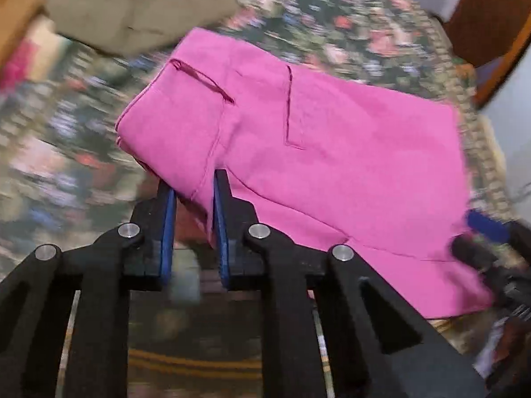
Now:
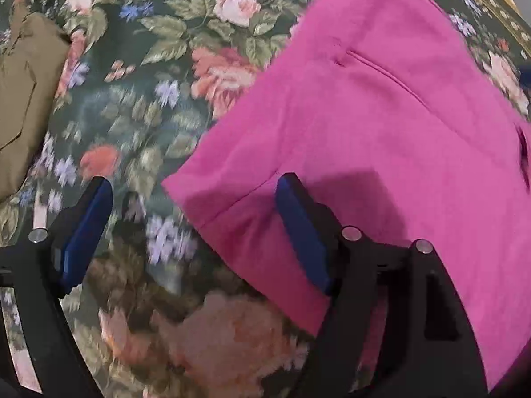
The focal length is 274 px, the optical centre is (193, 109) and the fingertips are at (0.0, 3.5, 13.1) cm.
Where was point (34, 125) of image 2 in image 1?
[176, 35]
